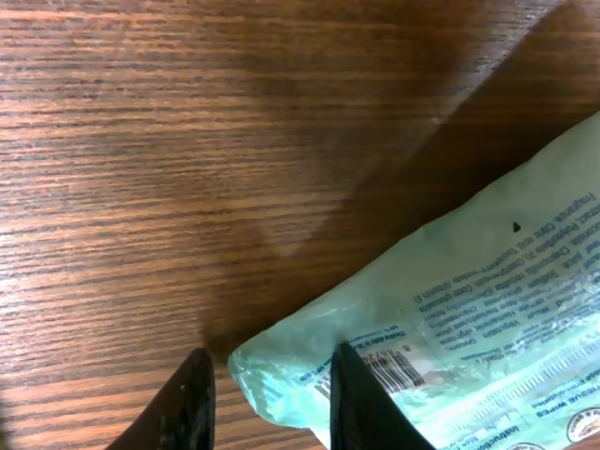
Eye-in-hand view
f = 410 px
Point column 39, row 136 vs the small barcode at column 391, row 368: is the first one nearer the camera? Yep.
Depth-wise, how much farther is point column 449, row 118 than point column 198, row 79 (millimeters)? Roughly is fine. Spell it out. Twenty millimetres.
Give the 3D distance separating point column 118, row 48 and the small barcode at column 391, row 368. Use millimeters. Roughly is fine. Spell it out. Eighty-four millimetres.
please estimate depth for point column 171, row 135
Use millimeters. Roughly is fine. Spell it out. Seventy-four millimetres.
How far does point column 299, row 100 lie from the point of view of this shot (millimeters)? Roughly is fine. Spell it out. Seventy-nine millimetres.
